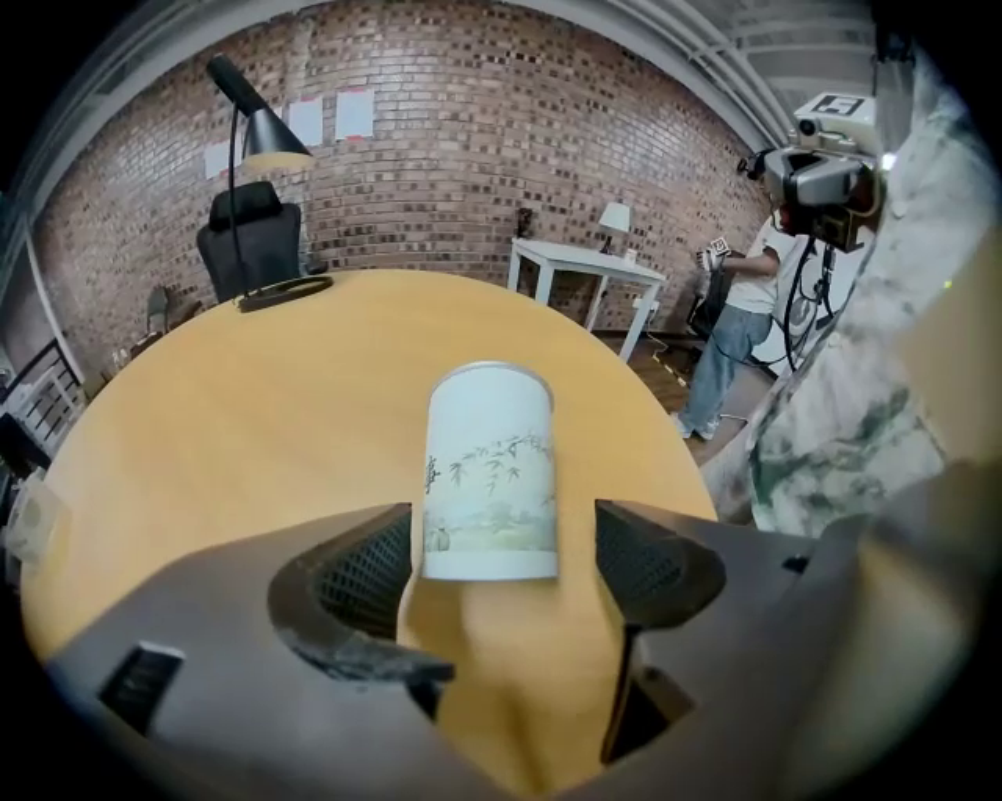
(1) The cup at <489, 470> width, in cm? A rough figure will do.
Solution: Close to 6cm.
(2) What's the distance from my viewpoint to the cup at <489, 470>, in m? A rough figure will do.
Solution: Looks like 0.09m.
